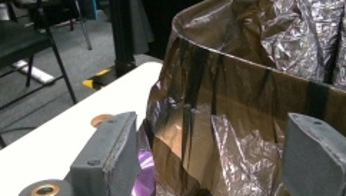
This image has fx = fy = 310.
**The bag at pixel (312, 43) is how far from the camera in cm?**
22.6 cm

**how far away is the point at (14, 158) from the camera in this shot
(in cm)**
50.9 cm

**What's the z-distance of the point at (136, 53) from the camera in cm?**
186.6 cm

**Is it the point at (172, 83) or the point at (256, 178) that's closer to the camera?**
the point at (256, 178)

